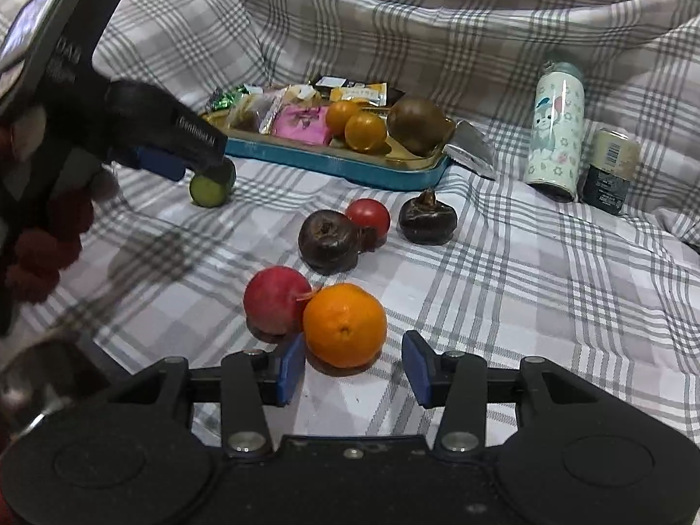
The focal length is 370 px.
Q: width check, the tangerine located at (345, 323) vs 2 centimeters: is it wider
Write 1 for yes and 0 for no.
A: 1
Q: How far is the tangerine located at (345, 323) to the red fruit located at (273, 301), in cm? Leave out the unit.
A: 4.1
